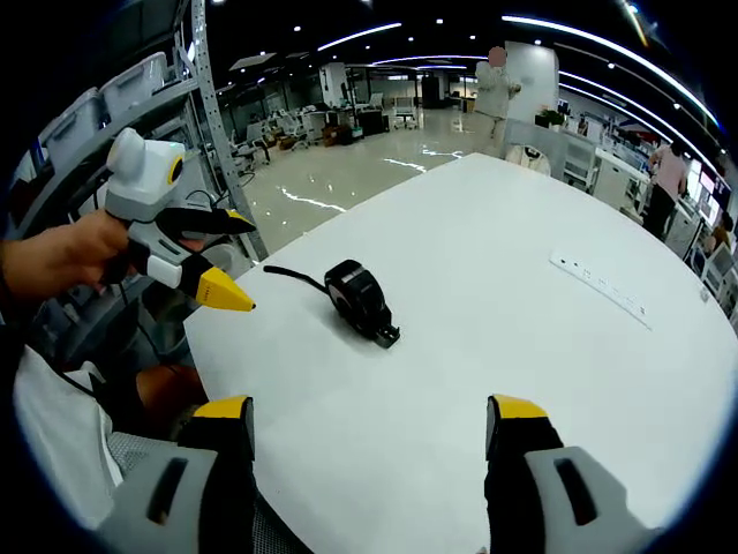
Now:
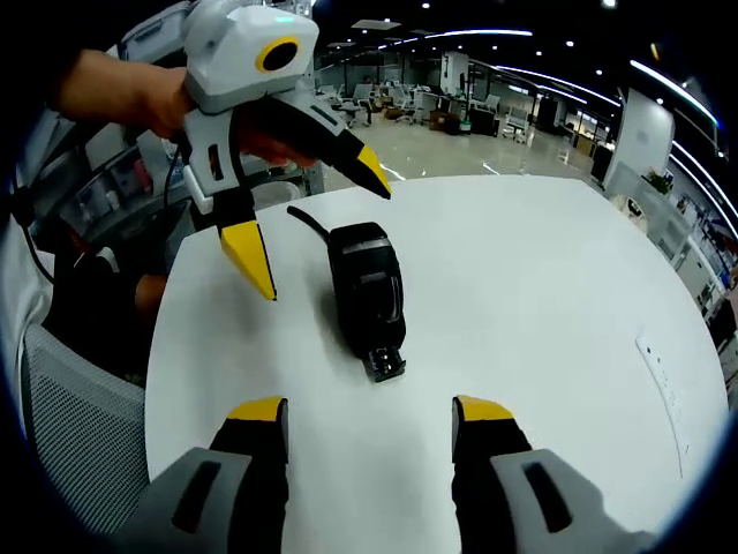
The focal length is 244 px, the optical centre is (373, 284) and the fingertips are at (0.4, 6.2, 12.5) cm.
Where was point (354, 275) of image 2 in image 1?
[356, 292]
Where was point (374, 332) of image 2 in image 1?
[373, 321]
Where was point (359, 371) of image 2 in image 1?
[375, 346]
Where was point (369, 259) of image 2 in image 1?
[360, 280]
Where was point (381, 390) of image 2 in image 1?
[393, 351]
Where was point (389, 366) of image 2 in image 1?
[391, 335]
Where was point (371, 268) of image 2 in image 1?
[363, 284]
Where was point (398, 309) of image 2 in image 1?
[383, 301]
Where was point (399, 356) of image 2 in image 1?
[393, 327]
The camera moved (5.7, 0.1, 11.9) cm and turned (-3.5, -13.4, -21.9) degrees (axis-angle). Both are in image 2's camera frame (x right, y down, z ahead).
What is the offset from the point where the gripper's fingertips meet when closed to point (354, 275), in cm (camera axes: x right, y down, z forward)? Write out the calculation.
Same point in image 1: (356, 292)
Lens distortion: small
Corrected for the turn = (356, 292) rotated by (3.5, 13.4, 21.9) degrees = (413, 281)
Shift in x = 413 − 354 = 59 px
Pixels from centre = 413 − 373 = 40 px
Depth = (focal length × move right − pixels from centre × move ahead) ÷ shift = (244 × 5.7 − 40 × 11.9) ÷ 59 = (1390.8 − 476) ÷ 59 = 914.8 ÷ 59 = 15.5 cm
Right of the camera = (x − centre x) × depth ÷ focal length = (354 − 373) × 15.5 ÷ 244 = -1.2 cm
Down from the camera = (y − centre y) × depth ÷ focal length = (275 − 284) × 15.5 ÷ 244 = -0.6 cm
Offset = (right, down, depth) − fingertips = (-1.2, -0.6, 15.5) − (0.4, 6.2, 12.5) = (-1.6, -6.8, 3.0) cm
Would closing now pinch that exact spot? no
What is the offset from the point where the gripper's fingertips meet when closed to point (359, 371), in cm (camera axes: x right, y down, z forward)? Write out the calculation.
Same point in image 1: (375, 346)
Lens distortion: small
Corrected for the turn = (375, 346) rotated by (3.5, 13.4, 21.9) degrees = (410, 339)
Shift in x = 410 − 359 = 51 px
Pixels from centre = 410 − 373 = 37 px
Depth = (focal length × move right − pixels from centre × move ahead) ÷ shift = (244 × 5.7 − 37 × 11.9) ÷ 51 = (1390.8 − 440.3) ÷ 51 = 950.5 ÷ 51 = 18.6 cm
Right of the camera ≈ -1.2 cm
Down from the camera ≈ 6.9 cm
Offset = (right, down, depth) − fingertips = (-1.2, 6.9, 18.6) − (0.4, 6.2, 12.5) = (-1.6, 0.7, 6.1) cm
Would closing now pinch that exact spot? no
